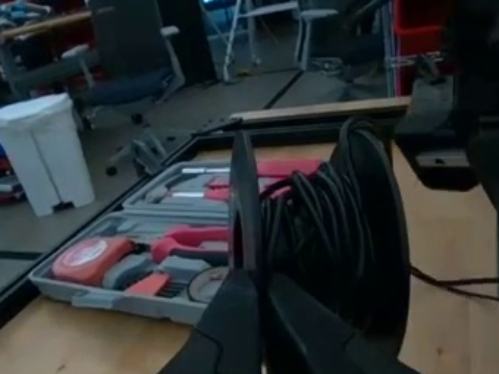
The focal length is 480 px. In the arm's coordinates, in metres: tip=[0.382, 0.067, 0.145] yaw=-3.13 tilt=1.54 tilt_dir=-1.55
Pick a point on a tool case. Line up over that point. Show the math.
Tool case: at (141, 226)
Spot straight below the gripper: (271, 296)
Error right in the image ≈ -0.113 m
Error up in the image ≈ 0.319 m
Image right, in the arm's axes = (cos(yaw), sin(yaw)) = (cos(-3.13), sin(-3.13)) = (-1.000, -0.012)
Image up, in the arm's axes = (-sin(yaw), cos(yaw)) = (0.012, -1.000)
Move = error right × image right + error up × image up = -0.113 × (-1.000, -0.012) + 0.319 × (0.012, -1.000) = (0.117, -0.318) m
New position = tip + move = (0.382, 0.067) + (0.117, -0.318) = (0.499, -0.251) m
Distance to move = √(0.117² + (-0.318)²) = 0.339 m
Lined up before the move (within 0.02 m)? 0.339 ≥ 0.02, so no
